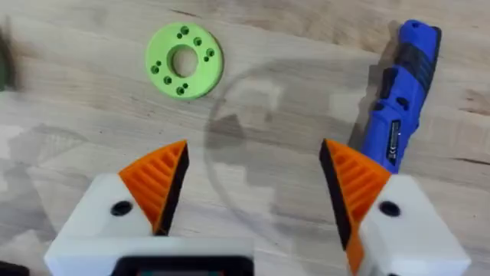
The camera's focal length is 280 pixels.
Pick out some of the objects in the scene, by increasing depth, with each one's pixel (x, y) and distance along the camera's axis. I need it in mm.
blue cordless screwdriver: [406, 85]; 306 mm
green plastic ring: [161, 47]; 324 mm
dark green object: [6, 69]; 349 mm

